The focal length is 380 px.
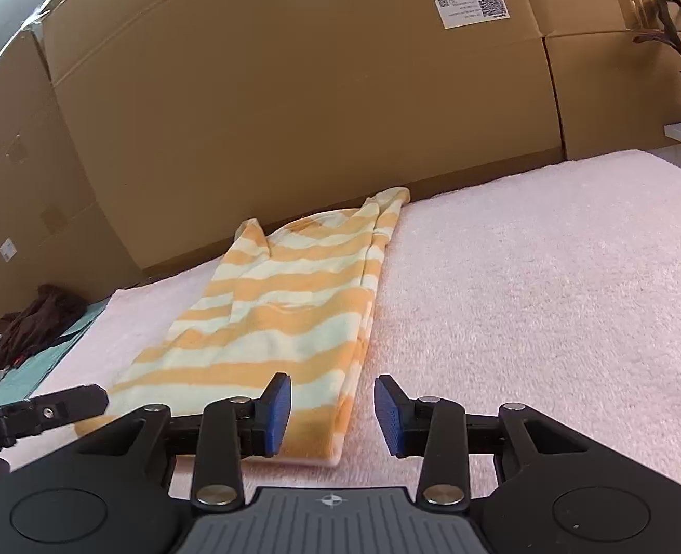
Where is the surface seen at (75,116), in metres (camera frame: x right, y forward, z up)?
(-0.407, 0.456, 0.251)

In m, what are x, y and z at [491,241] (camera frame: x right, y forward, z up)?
(0.120, 0.291, 0.029)

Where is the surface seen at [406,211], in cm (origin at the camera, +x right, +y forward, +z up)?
(7.3, 41.6, 7.1)

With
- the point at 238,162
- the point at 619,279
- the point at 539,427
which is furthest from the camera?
the point at 238,162

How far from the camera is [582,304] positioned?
0.616 ft

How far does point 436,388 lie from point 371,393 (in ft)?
0.11

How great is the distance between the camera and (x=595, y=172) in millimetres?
329

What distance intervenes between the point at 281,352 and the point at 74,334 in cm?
54.1

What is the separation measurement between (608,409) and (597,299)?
79 mm

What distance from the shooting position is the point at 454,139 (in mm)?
423

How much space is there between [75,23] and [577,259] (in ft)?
2.25

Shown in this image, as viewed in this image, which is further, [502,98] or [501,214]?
[502,98]

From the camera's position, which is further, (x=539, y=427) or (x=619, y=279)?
(x=619, y=279)

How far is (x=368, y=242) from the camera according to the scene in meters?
0.34

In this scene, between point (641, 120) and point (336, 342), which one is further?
point (641, 120)

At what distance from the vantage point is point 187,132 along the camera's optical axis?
45.6 centimetres

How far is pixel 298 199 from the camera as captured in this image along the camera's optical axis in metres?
0.49

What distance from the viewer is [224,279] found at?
40.4 cm

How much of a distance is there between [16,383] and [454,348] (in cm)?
67.9

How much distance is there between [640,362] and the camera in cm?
13.6

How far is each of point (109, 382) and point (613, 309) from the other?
41.6cm

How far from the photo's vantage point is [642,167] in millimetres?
299

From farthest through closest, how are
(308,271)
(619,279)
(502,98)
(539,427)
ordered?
(502,98)
(308,271)
(619,279)
(539,427)
